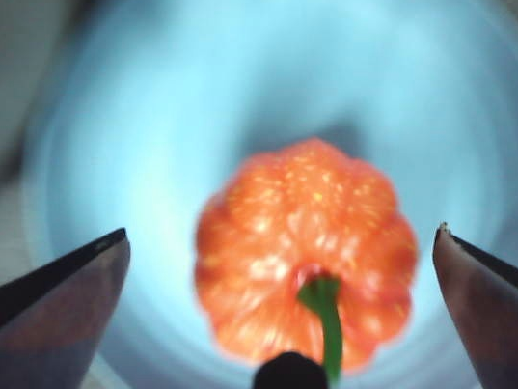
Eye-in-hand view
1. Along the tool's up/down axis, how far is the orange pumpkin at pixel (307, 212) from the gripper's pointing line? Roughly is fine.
up: 8 mm
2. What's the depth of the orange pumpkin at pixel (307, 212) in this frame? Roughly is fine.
134 mm
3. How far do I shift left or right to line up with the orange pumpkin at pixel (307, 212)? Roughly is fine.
right: 7 mm
